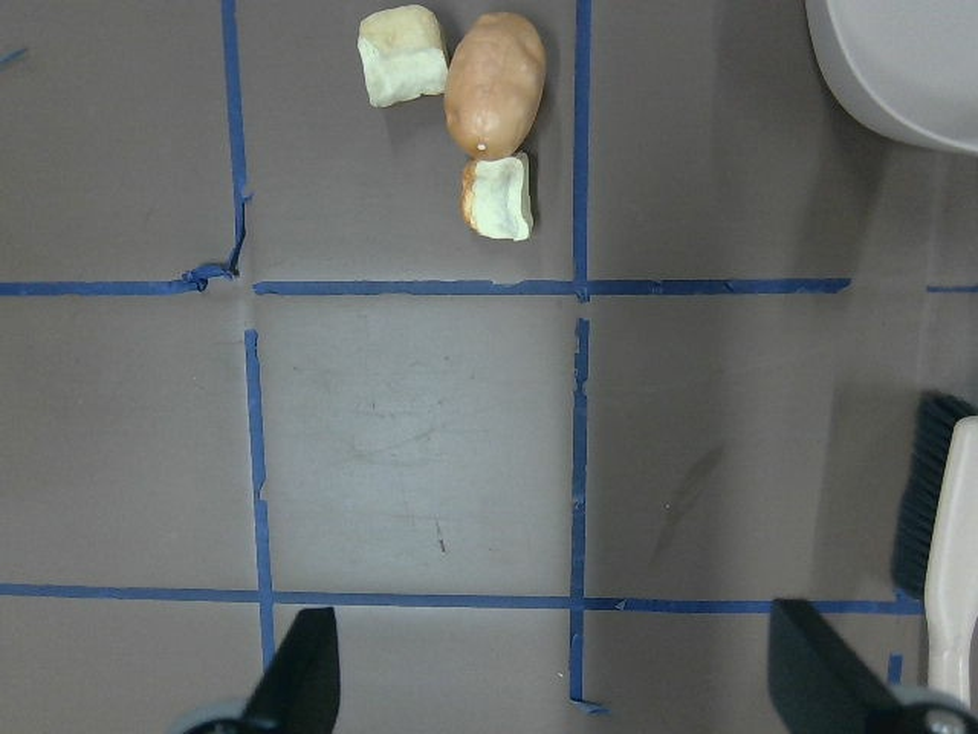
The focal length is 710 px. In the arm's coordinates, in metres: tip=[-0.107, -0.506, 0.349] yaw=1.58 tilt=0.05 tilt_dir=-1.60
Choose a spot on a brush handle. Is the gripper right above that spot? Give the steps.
Brush handle: pixel (952, 577)
Going straight down, the gripper lands at: (536, 394)
Error right in the image ≈ 0.267 m
Error up in the image ≈ -0.115 m
Image right, in the arm's axes = (cos(yaw), sin(yaw)) = (cos(1.58), sin(1.58)) = (-0.009, 1.000)
Image up, in the arm's axes = (-sin(yaw), cos(yaw)) = (-1.000, -0.009)
Move = error right * image right + error up * image up = 0.267 * (-0.009, 1.000) + (-0.115) * (-1.000, -0.009) = (0.113, 0.268) m
New position = tip + move = (-0.107, -0.506) + (0.113, 0.268) = (0.006, -0.238) m
Length of the move = sqrt(0.113^2 + 0.268^2) = 0.291 m
Lined up (within 0.02 m)? 0.291 >= 0.02, so no
